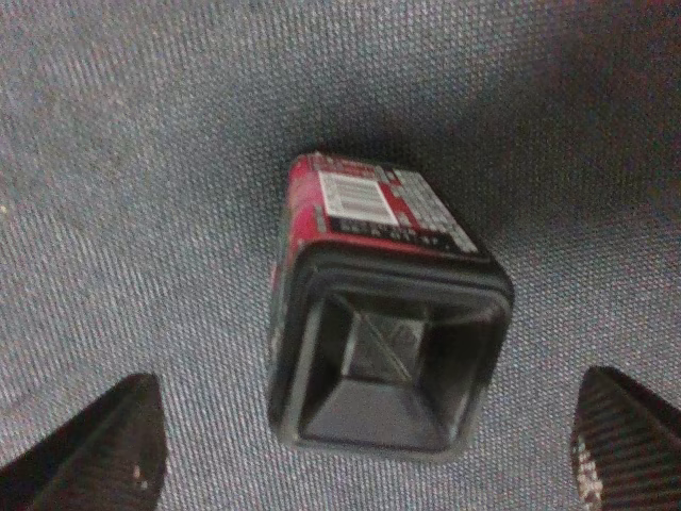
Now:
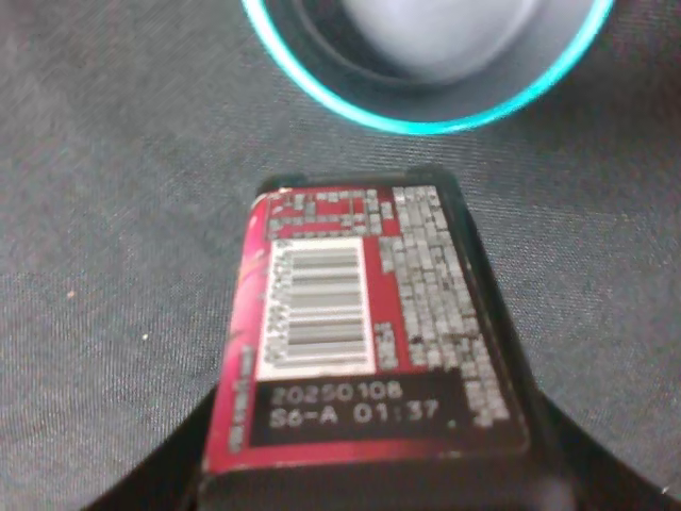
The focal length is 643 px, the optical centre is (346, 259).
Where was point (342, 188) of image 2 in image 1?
moved
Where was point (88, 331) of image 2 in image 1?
out of view
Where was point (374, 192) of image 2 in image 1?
moved
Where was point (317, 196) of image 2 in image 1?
moved
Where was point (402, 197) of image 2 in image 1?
moved
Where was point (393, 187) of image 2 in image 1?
moved
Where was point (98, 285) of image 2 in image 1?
out of view
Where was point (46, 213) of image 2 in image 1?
out of view
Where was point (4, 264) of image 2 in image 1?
out of view
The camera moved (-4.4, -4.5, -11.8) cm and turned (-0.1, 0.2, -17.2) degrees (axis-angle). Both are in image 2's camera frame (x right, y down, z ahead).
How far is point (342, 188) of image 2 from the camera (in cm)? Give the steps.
Match in image 1: it moved, so can't triangulate
Estimated depth ≈ 12.7 cm
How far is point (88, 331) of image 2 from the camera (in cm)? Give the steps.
Match in image 1: out of view, so can't triangulate
Estimated depth ≈ 31.5 cm
